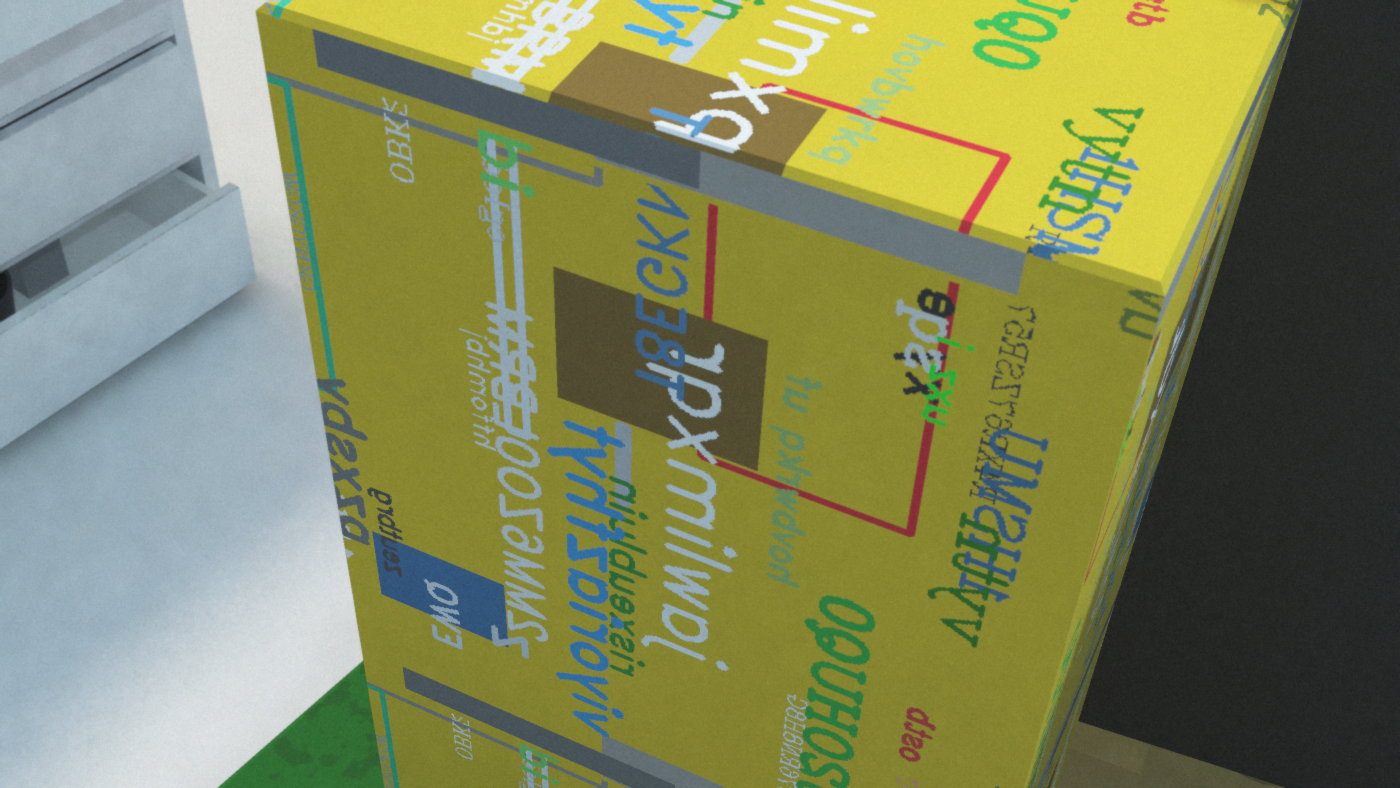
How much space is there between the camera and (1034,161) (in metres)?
0.159

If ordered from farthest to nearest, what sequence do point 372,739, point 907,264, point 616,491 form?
point 372,739 > point 616,491 > point 907,264

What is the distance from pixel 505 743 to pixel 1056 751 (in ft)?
0.255

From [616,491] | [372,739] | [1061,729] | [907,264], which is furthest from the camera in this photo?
[372,739]

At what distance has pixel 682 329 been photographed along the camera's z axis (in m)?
0.176

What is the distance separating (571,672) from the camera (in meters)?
0.226

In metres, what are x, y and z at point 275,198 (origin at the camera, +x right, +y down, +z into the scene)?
(-0.410, -0.189, 1.684)

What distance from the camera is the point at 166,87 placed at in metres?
1.446

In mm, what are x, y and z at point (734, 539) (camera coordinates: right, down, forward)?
(4, 16, 193)

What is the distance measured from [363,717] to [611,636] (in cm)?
10.9

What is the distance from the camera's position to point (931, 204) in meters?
0.154

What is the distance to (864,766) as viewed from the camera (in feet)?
0.688

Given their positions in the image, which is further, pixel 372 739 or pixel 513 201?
pixel 372 739

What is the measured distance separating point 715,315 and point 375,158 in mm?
40

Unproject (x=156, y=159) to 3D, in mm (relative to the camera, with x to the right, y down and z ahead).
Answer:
(-460, -198, 1473)

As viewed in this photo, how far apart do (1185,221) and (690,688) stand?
0.092m

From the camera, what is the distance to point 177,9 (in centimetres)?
143.3

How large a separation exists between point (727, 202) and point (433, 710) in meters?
0.114

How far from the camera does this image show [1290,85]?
218mm

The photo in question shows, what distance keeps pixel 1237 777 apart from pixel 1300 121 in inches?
5.27

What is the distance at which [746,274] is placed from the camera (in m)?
0.167

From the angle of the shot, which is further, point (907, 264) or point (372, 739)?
point (372, 739)

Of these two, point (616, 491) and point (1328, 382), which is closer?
point (616, 491)
